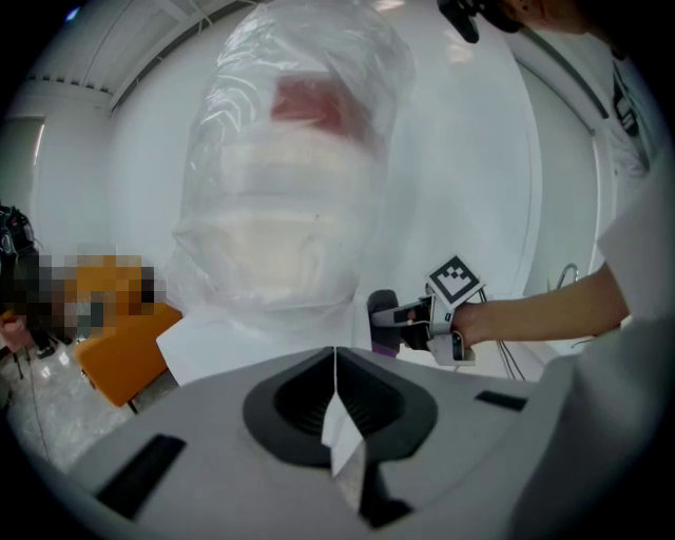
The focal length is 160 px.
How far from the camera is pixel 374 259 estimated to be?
520 millimetres

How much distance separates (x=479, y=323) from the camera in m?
0.182

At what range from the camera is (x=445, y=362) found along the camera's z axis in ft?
0.631

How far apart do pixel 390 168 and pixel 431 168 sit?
140mm

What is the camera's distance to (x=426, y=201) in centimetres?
45.3

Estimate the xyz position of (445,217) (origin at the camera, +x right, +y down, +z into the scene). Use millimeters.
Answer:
(360, -176, 459)

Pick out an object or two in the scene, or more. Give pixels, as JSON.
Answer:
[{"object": "orange chair", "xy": [121, 354]}, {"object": "dispenser", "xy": [283, 232]}]

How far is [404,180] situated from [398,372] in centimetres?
53.2

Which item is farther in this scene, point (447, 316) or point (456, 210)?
point (456, 210)

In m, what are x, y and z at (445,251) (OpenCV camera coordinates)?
(0.372, -0.065, 0.487)

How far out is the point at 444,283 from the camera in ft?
0.656

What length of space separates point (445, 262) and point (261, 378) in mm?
252

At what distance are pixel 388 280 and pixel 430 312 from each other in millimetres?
335

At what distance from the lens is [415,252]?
0.500 m

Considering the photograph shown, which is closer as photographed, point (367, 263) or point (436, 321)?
point (436, 321)

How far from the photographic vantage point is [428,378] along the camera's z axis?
6.1 cm

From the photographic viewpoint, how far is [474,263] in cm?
48.4

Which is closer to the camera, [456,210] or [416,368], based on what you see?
[416,368]
